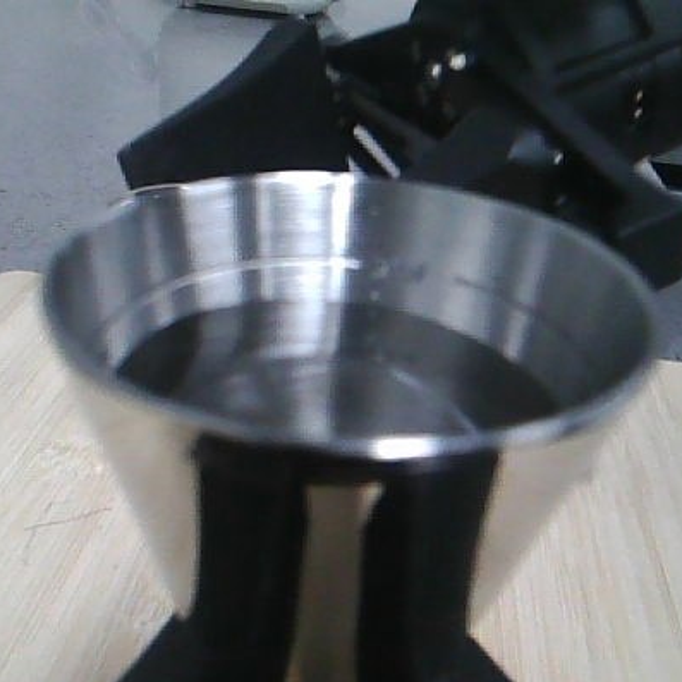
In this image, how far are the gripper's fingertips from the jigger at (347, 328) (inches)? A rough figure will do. approx 2 inches
